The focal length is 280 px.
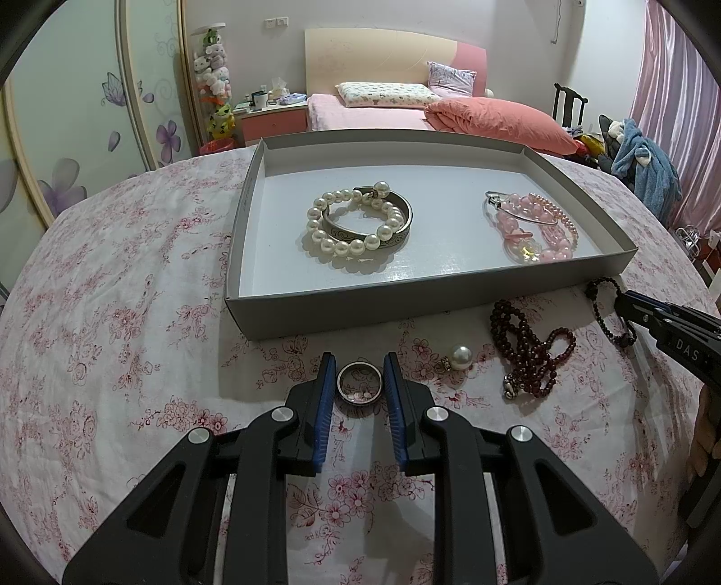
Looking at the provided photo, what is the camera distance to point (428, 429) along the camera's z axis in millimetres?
70

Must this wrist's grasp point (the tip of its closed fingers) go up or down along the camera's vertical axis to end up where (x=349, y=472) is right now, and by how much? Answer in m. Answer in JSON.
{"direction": "down", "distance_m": 0.039}

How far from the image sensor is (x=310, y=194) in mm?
220

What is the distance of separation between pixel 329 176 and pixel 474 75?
92.14 inches

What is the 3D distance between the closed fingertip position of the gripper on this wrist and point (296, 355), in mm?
31

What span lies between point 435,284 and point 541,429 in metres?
0.094

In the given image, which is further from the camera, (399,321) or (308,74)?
(308,74)

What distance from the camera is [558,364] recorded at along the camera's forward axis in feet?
0.419

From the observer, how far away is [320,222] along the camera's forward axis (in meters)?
0.180

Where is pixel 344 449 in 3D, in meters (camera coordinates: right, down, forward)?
(-0.006, 0.066, 0.103)

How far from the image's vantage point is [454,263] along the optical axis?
0.173 m

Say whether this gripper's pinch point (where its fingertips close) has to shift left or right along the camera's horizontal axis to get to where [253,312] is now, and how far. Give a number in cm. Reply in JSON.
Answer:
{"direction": "left", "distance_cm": 4.6}

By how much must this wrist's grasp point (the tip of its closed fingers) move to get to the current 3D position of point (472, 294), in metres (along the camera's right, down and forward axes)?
(0.059, -0.034, 0.006)

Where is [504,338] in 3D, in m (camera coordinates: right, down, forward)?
(0.078, 0.025, 0.135)

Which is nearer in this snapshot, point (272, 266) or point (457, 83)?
point (272, 266)

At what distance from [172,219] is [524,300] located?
0.941 ft

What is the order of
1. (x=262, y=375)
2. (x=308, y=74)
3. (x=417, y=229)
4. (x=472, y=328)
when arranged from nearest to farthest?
1. (x=262, y=375)
2. (x=472, y=328)
3. (x=417, y=229)
4. (x=308, y=74)

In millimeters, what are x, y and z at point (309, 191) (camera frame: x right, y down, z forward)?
(-43, -86, 223)

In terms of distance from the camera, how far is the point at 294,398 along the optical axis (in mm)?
86

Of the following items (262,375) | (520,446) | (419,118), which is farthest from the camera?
(419,118)

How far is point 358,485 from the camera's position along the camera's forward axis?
3.67 inches

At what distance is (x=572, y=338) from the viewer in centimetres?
13.6

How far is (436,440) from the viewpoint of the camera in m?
0.067

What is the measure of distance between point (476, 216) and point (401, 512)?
0.213 m

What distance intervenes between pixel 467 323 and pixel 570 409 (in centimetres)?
8.1

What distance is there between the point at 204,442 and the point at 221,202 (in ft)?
0.706

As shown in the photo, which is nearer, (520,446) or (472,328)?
(520,446)
